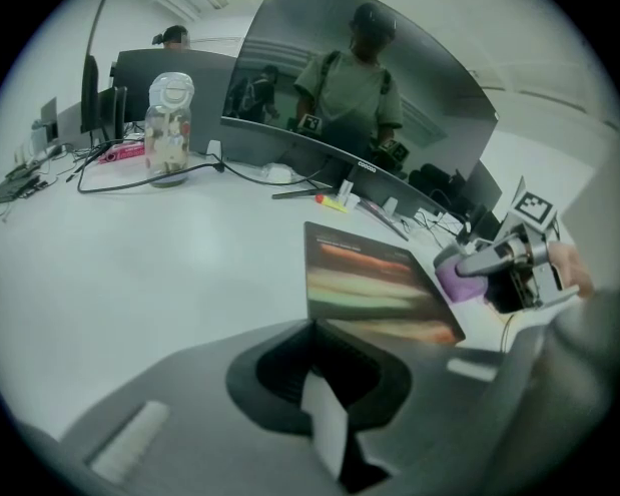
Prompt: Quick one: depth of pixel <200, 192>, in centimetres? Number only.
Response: 21.0

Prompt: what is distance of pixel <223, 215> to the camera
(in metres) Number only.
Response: 0.186

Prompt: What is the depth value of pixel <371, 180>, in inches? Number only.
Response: 16.0

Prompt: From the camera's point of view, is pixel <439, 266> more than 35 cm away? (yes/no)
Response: no

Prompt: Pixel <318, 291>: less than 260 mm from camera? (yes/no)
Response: yes

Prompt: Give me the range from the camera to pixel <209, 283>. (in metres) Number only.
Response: 0.113

